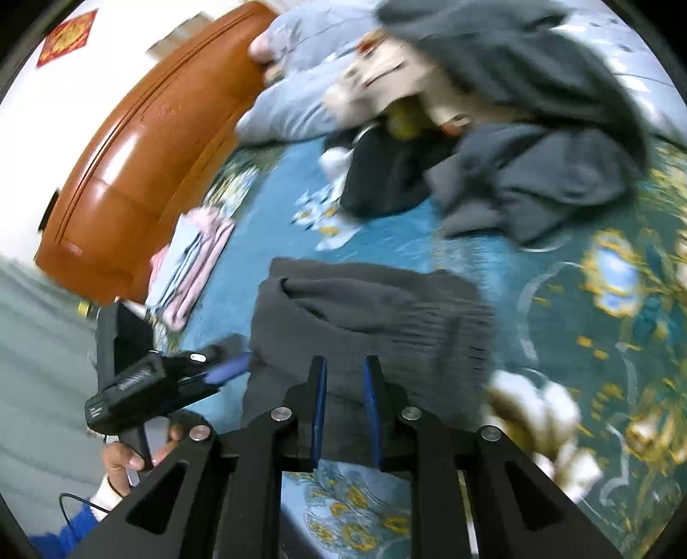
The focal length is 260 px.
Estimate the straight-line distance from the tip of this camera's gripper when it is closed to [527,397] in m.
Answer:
0.16

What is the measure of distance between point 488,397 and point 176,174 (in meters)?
1.19

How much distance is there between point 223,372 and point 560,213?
0.36 metres

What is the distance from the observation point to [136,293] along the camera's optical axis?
844mm

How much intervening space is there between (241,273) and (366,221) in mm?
285

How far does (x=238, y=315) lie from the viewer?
1.468 ft

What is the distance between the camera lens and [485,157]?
0.19 metres

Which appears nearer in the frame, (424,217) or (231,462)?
(231,462)

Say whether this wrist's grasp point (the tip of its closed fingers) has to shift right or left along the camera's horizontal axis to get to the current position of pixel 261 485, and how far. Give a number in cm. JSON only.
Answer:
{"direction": "left", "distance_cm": 2.0}

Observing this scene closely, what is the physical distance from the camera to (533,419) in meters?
0.15

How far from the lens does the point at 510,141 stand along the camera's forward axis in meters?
0.17

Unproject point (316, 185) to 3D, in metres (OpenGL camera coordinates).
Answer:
(-0.048, 0.204, -0.466)

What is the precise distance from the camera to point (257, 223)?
542 mm

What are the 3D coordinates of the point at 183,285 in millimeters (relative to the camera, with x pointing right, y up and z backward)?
(-382, 18, -553)

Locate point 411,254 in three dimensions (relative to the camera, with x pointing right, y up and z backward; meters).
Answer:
(0.078, 0.044, -0.285)

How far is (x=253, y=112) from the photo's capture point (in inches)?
23.13

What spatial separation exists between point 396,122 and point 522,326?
0.28m

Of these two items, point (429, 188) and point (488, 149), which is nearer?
point (488, 149)

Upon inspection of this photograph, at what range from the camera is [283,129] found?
23.08 inches

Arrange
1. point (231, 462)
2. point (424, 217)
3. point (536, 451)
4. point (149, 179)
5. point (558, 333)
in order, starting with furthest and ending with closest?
point (149, 179)
point (424, 217)
point (558, 333)
point (536, 451)
point (231, 462)

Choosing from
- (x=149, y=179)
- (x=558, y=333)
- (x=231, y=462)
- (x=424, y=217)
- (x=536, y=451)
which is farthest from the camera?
(x=149, y=179)

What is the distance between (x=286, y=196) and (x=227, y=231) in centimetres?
19.7

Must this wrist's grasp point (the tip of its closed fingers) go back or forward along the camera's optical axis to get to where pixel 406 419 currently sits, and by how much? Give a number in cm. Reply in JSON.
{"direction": "back", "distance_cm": 5.5}

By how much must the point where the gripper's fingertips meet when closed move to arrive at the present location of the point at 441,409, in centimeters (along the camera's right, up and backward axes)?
(7.0, -4.6, -3.6)

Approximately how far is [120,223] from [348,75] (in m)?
0.99

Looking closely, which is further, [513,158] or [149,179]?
[149,179]

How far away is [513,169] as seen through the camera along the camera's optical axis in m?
0.18
